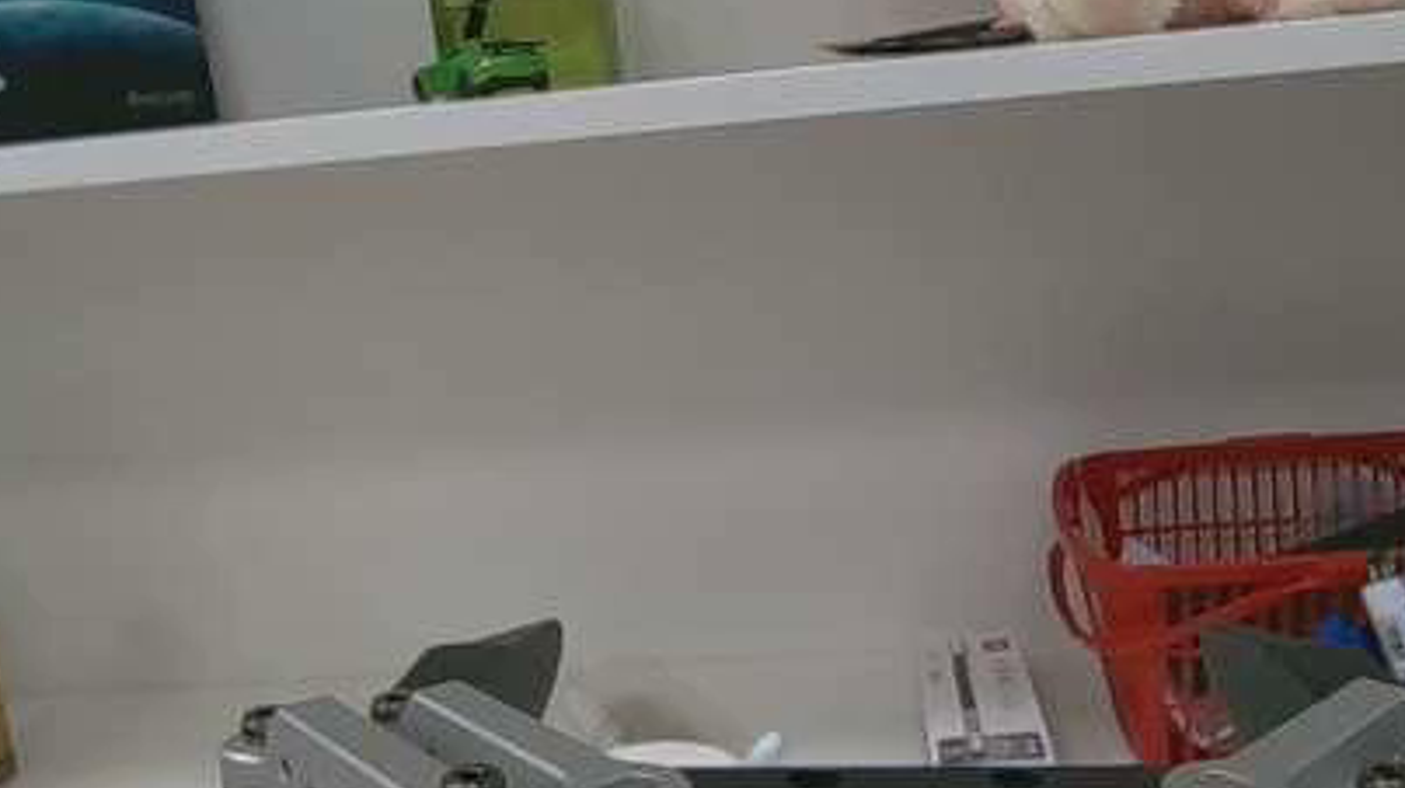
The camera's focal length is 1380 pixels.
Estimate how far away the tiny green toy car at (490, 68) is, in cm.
53.5
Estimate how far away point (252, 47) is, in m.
0.767
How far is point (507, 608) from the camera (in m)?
0.831
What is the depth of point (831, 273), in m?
0.769
